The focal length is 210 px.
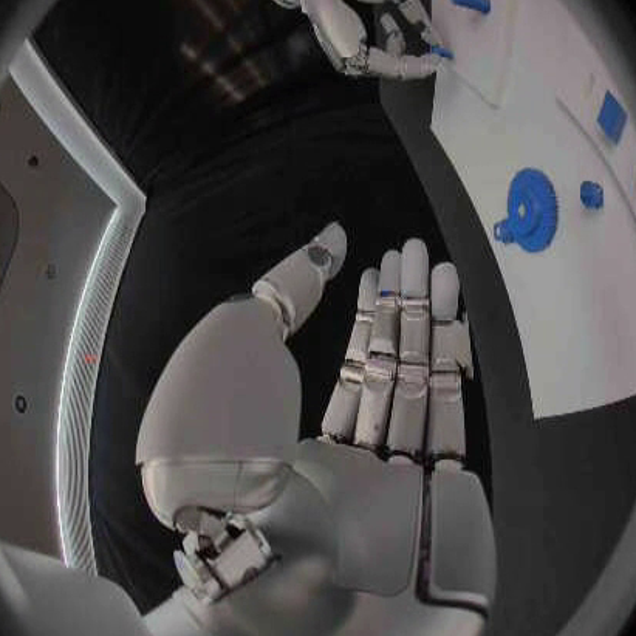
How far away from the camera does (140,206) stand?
1.191 metres

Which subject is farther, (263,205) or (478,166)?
(263,205)

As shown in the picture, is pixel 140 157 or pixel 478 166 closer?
pixel 478 166

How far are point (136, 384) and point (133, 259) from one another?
773 millimetres

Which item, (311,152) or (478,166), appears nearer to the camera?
(478,166)

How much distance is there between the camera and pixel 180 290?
2.755 ft

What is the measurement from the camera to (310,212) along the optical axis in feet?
2.481

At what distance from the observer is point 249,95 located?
2.971 feet

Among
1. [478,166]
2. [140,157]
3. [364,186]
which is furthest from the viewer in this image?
[140,157]

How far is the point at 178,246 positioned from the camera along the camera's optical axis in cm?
94.3

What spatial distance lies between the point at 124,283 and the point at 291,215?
1231mm

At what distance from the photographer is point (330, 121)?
913mm

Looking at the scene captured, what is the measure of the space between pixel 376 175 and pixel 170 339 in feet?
3.306

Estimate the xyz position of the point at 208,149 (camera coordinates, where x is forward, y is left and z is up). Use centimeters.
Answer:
(112.3, 73.0, 91.4)

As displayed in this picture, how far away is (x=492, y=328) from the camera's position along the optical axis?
23.0 cm

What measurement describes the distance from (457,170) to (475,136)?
0.213 ft

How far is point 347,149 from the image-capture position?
0.813 metres

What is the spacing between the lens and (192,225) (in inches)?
37.83

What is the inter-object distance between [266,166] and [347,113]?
0.484 meters

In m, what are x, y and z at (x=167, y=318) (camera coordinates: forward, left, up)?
(0.816, 0.689, 0.002)

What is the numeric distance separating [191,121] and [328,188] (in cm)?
101.6

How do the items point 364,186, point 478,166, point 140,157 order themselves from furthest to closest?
1. point 140,157
2. point 364,186
3. point 478,166

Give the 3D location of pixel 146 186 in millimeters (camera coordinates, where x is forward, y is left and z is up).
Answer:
(1197, 1351, 844)
